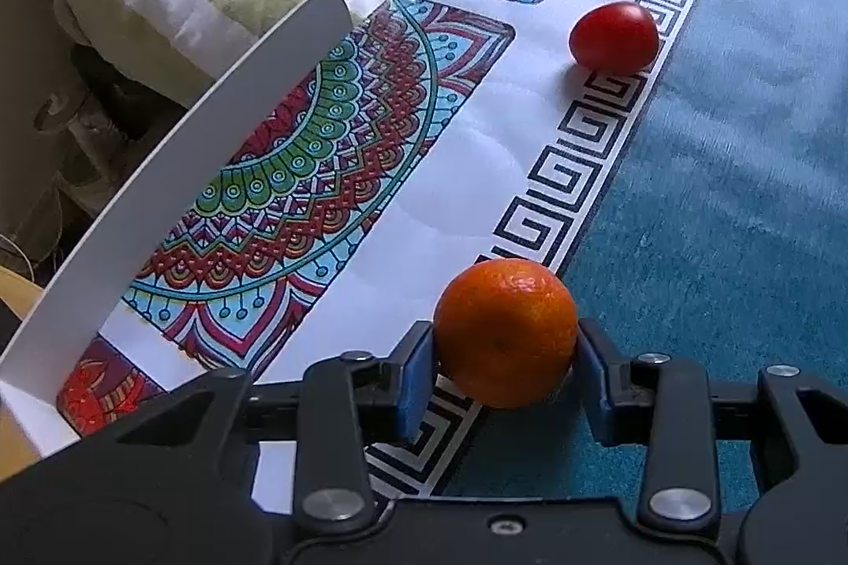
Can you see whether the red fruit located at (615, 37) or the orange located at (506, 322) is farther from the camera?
red fruit
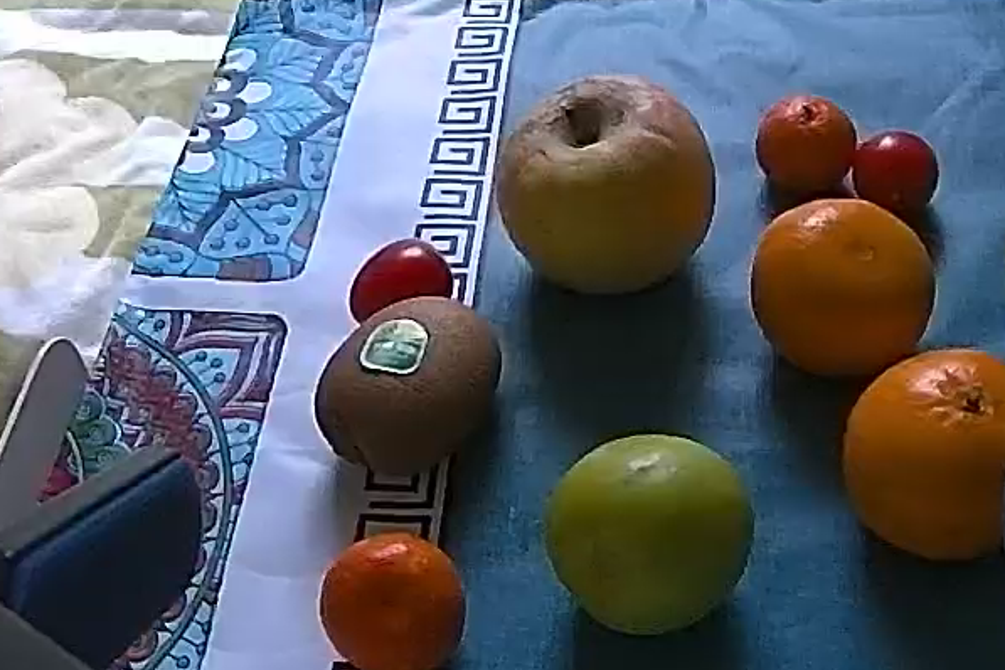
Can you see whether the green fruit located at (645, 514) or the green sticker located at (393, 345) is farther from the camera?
green sticker
